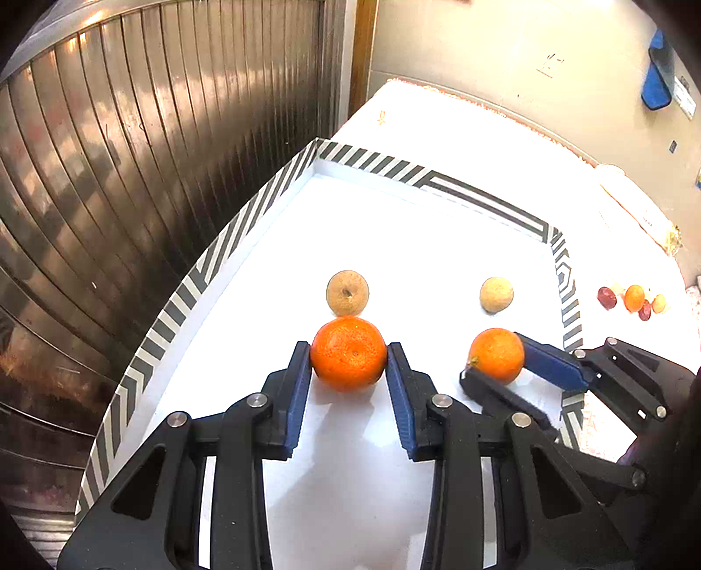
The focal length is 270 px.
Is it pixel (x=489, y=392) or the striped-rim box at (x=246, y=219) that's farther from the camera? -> The striped-rim box at (x=246, y=219).
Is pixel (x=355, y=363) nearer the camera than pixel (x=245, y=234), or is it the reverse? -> Pixel (x=355, y=363).
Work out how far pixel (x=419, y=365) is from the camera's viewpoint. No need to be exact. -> 14 centimeters.
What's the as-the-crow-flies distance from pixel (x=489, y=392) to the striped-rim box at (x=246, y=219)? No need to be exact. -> 16 centimeters.
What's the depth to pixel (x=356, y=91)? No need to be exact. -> 58 centimeters.
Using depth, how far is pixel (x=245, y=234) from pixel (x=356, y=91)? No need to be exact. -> 65 centimeters.
